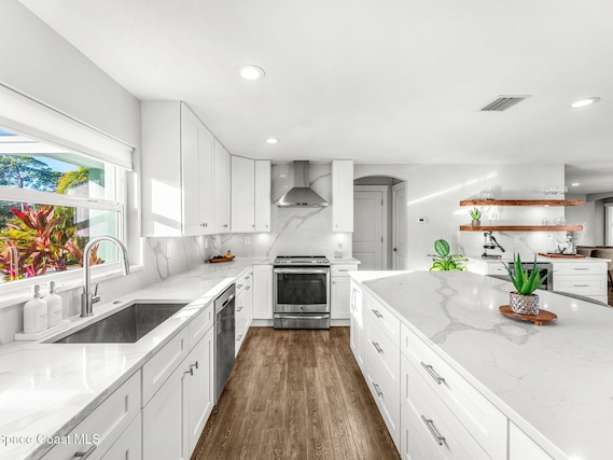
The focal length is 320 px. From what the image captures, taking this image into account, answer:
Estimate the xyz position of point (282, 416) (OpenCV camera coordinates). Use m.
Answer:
(-0.17, 1.33, 2.25)

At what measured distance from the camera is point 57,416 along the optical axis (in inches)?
30.9

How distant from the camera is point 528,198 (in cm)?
502

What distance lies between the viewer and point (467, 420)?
1.08 metres

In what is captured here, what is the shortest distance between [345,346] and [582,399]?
286 cm

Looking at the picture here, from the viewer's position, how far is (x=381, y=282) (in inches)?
99.7

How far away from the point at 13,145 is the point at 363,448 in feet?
8.17

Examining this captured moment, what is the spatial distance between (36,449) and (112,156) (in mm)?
1845

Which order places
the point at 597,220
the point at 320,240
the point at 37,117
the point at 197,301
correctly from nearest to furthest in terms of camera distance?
the point at 37,117 < the point at 197,301 < the point at 320,240 < the point at 597,220

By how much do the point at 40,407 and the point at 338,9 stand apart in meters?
1.78

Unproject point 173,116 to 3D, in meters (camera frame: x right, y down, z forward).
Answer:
(-1.01, -0.86, 2.38)

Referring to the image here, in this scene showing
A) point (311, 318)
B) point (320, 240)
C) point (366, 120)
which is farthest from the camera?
point (320, 240)

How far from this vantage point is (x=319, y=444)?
6.48ft

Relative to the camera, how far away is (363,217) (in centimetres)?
589

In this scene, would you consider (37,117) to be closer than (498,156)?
Yes

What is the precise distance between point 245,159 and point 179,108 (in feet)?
6.72

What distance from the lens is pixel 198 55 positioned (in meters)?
1.76

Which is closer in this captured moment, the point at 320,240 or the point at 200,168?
the point at 200,168

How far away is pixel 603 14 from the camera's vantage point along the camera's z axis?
58.2 inches

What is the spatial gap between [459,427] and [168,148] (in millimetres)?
2424

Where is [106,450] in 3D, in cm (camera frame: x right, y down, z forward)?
(-61, 67, 95)

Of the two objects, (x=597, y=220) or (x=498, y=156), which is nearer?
(x=498, y=156)

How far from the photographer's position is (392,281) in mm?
2557
